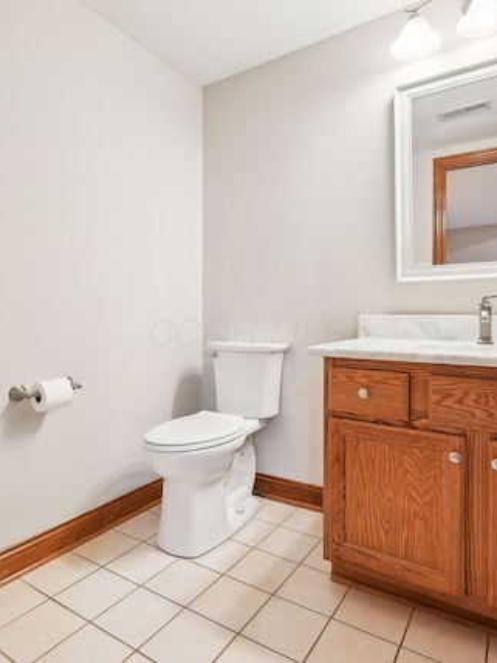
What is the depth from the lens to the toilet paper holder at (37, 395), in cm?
156.8
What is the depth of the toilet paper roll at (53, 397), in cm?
157.6
